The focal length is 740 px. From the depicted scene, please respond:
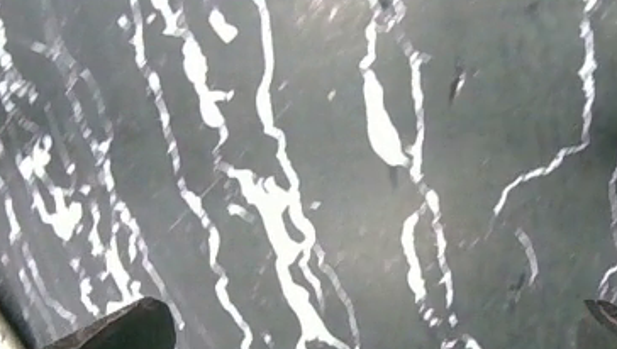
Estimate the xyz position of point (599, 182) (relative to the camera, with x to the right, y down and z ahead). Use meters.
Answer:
(0.072, 0.002, 0.174)

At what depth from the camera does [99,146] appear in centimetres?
30.3

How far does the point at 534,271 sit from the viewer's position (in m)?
0.193

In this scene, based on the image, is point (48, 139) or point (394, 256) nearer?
point (394, 256)

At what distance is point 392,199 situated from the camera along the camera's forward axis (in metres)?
0.218

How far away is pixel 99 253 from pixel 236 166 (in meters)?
0.103

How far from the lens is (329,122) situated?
225 mm

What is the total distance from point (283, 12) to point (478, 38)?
0.064 meters

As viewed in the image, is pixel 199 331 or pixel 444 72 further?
pixel 199 331

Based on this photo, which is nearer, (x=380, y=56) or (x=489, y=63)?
(x=489, y=63)

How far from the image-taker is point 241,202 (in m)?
0.260

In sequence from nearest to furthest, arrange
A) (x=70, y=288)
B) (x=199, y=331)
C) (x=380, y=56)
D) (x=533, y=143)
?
1. (x=533, y=143)
2. (x=380, y=56)
3. (x=199, y=331)
4. (x=70, y=288)

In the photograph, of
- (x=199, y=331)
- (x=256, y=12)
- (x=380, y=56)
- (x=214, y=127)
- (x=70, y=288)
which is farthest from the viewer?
(x=70, y=288)

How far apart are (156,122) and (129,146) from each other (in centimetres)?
2.1

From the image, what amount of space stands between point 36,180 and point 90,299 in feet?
0.189

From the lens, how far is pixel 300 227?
24.5 cm

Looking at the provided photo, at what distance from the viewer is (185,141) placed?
0.270 m

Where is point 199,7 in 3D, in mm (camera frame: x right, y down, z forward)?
(-34, -53, 246)

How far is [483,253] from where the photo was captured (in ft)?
0.664

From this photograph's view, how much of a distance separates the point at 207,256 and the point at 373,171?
9.0cm

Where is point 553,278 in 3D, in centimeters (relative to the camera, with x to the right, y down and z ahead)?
(6.6, 2.8, 19.0)

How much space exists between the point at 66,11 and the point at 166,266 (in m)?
0.103

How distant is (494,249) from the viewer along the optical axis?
0.656 feet
